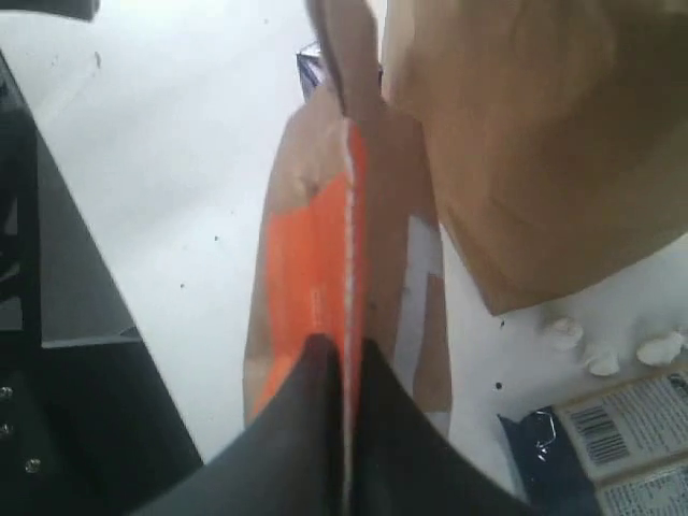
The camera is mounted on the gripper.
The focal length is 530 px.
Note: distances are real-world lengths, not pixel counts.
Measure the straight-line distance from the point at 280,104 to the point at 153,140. 109 millimeters.
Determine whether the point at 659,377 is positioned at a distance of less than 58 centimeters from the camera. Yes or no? Yes.
